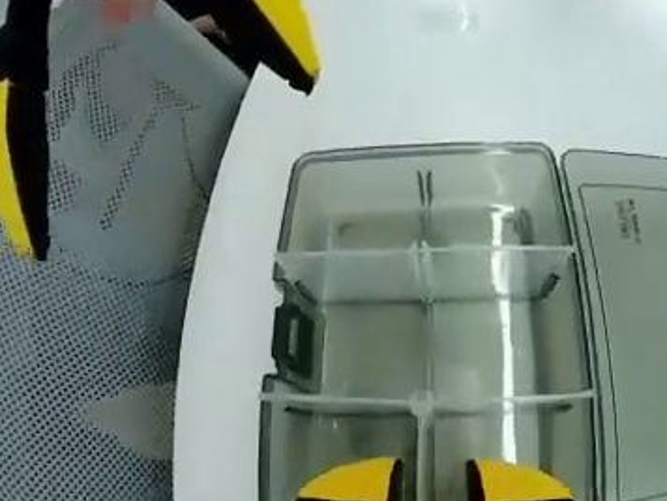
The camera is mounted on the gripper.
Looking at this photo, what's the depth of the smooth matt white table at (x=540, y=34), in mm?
253 mm

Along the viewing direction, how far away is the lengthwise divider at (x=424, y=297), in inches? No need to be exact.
7 in

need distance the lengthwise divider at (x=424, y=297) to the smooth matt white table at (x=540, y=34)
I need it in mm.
242 mm

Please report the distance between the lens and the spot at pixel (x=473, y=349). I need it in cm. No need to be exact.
16 cm

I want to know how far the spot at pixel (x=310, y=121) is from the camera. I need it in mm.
258 mm

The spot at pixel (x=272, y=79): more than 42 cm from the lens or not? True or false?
false

